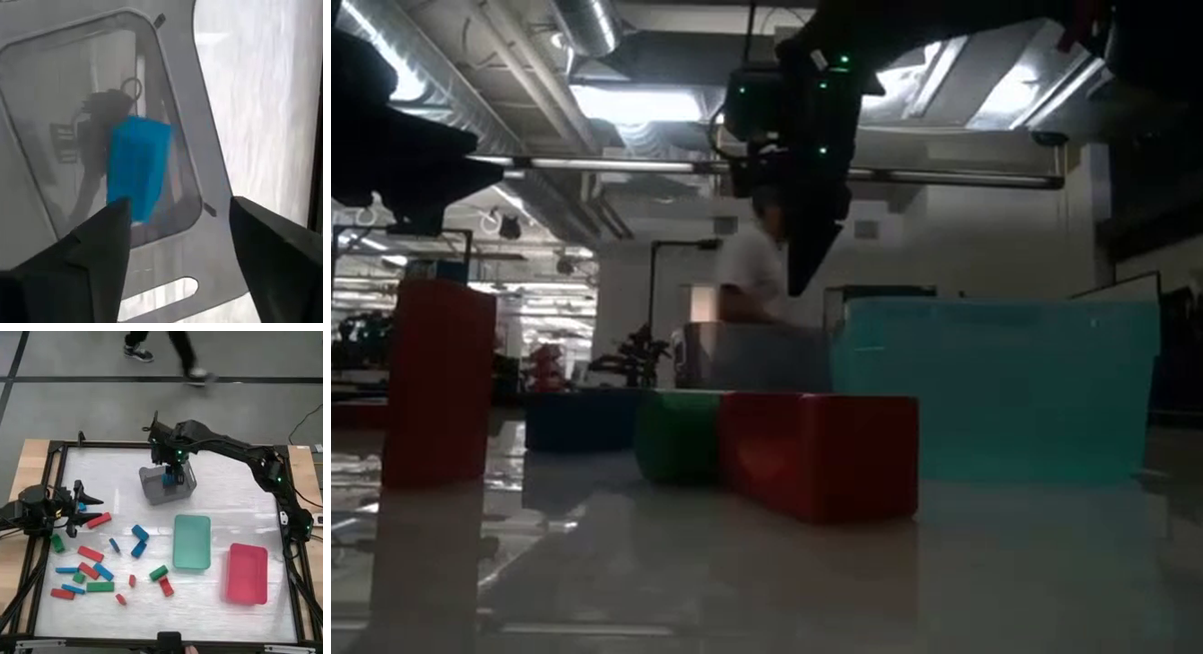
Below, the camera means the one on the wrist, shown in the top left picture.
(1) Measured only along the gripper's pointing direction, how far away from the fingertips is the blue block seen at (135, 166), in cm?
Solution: Close to 9.4 cm.
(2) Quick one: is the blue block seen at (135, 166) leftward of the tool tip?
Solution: Yes.
